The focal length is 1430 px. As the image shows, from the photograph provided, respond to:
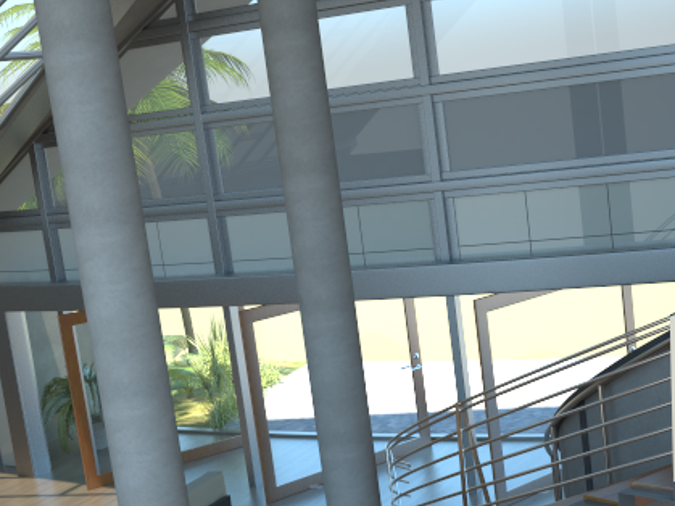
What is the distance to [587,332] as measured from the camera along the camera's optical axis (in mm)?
13892

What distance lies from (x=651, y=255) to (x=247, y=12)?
456cm

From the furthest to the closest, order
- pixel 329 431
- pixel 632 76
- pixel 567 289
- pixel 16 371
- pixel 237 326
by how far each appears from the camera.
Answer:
1. pixel 16 371
2. pixel 237 326
3. pixel 567 289
4. pixel 632 76
5. pixel 329 431

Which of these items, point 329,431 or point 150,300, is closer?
point 150,300

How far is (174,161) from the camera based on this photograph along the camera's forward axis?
584 inches

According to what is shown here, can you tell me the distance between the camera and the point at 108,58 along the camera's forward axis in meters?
7.37

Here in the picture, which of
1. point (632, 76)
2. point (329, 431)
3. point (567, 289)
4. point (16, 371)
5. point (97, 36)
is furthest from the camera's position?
point (16, 371)

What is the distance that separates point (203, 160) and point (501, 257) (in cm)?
333

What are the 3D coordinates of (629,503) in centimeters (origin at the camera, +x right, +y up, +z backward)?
(145, -125, -703)

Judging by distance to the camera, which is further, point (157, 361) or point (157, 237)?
point (157, 237)

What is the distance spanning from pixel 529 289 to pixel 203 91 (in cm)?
397

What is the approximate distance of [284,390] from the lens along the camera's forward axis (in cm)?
1437

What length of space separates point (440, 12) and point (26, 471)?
745cm

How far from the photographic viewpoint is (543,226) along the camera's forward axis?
1300cm

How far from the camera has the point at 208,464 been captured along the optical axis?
52.8 ft

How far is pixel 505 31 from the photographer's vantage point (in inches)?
507

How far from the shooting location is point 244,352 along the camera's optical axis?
14061 millimetres

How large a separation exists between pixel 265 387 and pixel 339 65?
3.24 metres

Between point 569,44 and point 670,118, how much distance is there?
1099 mm

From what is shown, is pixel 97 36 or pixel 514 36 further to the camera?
pixel 514 36

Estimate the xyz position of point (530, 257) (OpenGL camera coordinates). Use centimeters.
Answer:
(174, -4, -1286)

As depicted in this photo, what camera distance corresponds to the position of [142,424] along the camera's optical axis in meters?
7.51

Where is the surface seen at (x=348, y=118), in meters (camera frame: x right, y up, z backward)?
(0.11, 1.27, -13.70)
